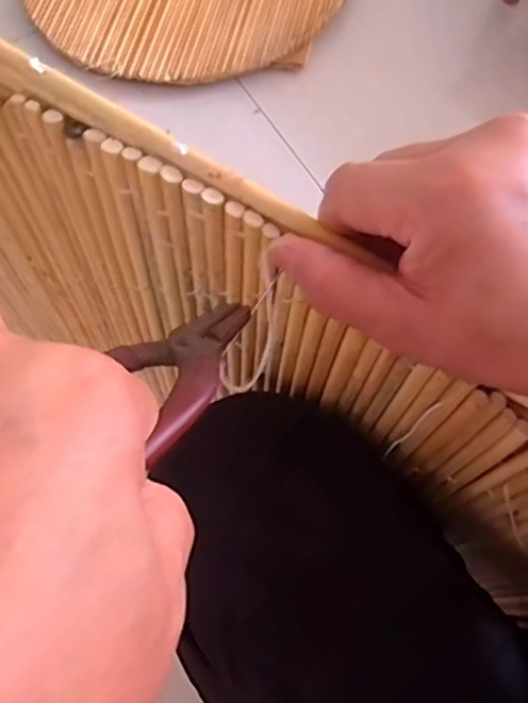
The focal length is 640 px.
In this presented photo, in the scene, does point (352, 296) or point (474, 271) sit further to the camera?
point (352, 296)

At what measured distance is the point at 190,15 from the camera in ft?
3.359

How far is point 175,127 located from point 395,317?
862 mm

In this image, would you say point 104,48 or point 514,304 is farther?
point 104,48

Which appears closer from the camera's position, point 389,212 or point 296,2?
point 389,212

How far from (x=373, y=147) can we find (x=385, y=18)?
245 millimetres

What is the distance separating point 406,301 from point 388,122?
0.895m

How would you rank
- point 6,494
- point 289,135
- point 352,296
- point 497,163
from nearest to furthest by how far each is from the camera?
point 6,494 < point 497,163 < point 352,296 < point 289,135

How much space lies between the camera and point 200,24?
3.325 feet

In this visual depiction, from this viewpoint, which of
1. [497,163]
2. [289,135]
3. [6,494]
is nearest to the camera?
[6,494]

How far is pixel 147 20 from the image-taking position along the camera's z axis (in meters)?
1.021

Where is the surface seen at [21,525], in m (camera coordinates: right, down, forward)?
(-0.035, 0.025, 0.094)

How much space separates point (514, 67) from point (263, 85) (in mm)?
422

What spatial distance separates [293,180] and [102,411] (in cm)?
87.4

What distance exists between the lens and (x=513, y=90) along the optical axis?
1038 millimetres

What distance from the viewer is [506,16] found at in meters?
1.064

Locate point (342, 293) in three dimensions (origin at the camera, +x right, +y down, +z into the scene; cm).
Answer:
(2.6, -1.9, 20.9)

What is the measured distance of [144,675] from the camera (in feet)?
0.355

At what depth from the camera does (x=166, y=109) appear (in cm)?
97.9

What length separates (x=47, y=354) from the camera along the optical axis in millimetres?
118

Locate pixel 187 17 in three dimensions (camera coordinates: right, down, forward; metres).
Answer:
(-0.126, -0.556, 1.020)

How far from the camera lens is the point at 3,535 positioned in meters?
0.092

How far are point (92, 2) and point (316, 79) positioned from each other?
1.338 feet
